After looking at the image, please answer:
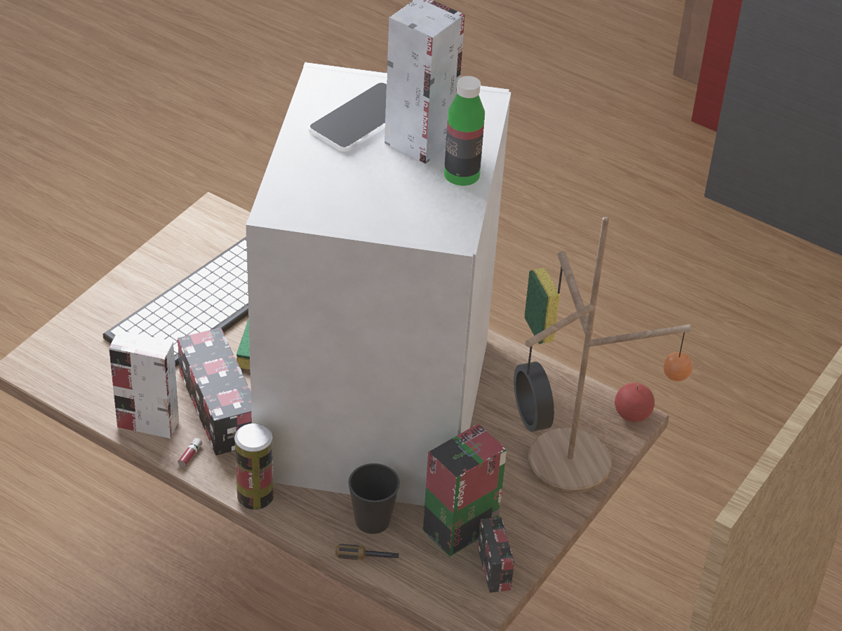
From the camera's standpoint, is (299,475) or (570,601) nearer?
(299,475)

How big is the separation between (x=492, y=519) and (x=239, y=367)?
0.466 meters

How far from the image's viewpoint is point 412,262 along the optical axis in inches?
90.76

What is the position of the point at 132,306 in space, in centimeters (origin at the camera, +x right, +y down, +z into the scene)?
(-46.6, -1.5, 290.6)

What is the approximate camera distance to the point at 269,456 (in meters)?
2.537

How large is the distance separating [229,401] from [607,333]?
4.516 ft

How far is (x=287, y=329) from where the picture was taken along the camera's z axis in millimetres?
2425

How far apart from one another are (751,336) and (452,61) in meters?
1.698

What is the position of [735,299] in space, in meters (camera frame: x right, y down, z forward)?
(0.691, -0.035, 3.943)

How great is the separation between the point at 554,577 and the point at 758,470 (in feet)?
4.402

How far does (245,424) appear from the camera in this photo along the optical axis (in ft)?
8.716

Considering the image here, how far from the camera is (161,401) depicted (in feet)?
8.680

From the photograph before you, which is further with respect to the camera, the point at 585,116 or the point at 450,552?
the point at 585,116

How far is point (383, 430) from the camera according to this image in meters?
2.528

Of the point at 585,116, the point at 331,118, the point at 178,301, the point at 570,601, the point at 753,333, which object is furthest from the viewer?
the point at 585,116

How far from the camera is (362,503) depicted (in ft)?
8.290

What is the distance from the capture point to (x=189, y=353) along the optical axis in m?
2.725
